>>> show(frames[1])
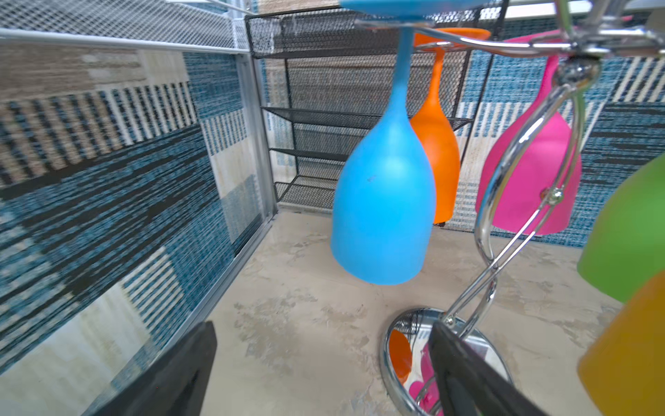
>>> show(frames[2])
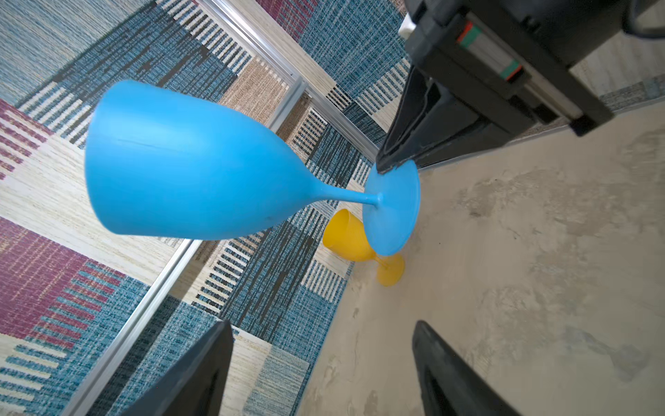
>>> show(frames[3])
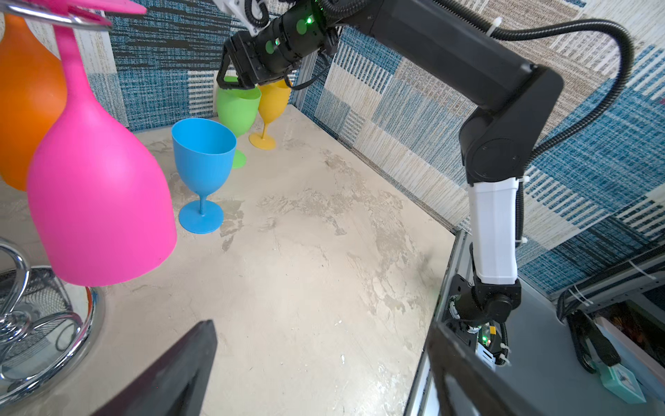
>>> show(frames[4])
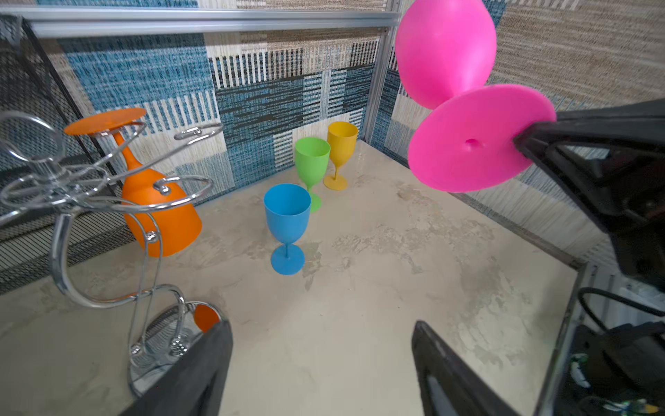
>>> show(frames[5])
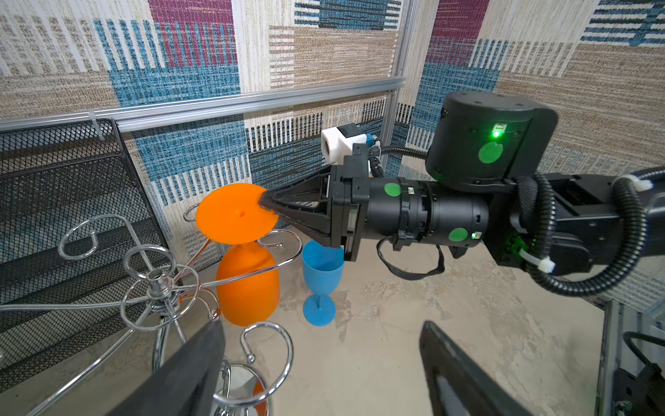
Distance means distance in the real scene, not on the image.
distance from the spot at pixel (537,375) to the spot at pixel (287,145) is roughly 0.719 meters
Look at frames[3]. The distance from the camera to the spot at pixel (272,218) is 0.495 meters.
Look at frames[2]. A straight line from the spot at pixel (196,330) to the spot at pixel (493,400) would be 0.559 meters long.
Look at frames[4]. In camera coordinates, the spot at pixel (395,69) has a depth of 0.784 meters.
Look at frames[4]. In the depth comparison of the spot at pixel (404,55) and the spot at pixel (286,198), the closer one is the spot at pixel (404,55).
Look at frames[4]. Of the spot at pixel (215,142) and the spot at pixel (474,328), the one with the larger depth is the spot at pixel (215,142).
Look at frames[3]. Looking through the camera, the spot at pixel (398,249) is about 0.574 meters away.
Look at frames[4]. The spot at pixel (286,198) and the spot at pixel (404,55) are 0.306 meters apart.
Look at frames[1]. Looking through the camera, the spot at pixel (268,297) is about 0.389 meters away.
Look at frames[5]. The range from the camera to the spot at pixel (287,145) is 0.661 meters.
